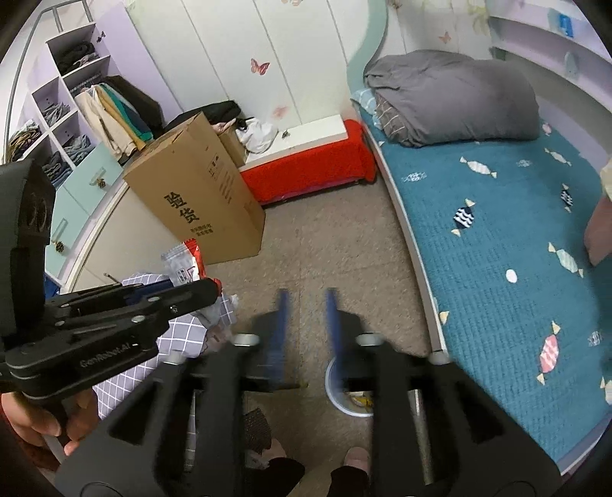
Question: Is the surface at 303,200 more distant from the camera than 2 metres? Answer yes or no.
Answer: No.

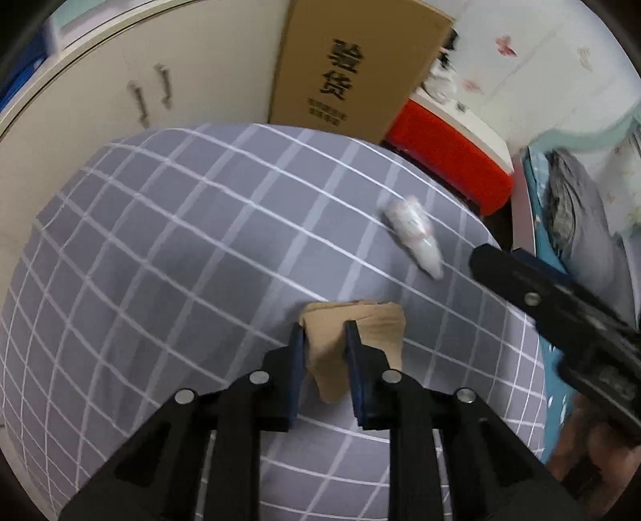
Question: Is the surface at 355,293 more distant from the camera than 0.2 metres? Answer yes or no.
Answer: No.

